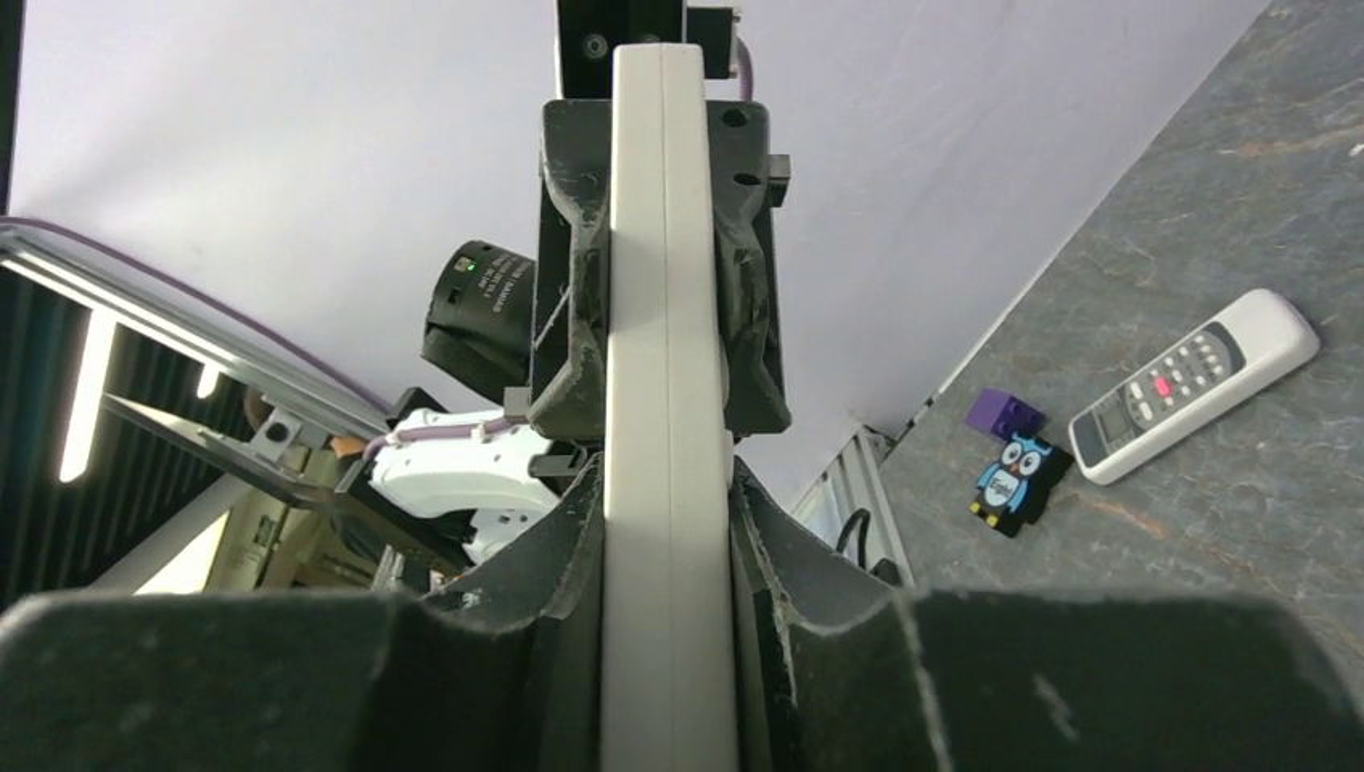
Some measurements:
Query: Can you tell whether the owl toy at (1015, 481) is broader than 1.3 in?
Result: Yes.
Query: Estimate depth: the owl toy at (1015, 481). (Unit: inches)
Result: 18.6 in.
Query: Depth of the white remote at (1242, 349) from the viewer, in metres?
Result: 0.364 m.
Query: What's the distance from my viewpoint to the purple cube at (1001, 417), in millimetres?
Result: 505 mm.
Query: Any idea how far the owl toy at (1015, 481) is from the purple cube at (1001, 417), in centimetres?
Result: 5.4 cm.
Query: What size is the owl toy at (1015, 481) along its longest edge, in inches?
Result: 2.7 in.
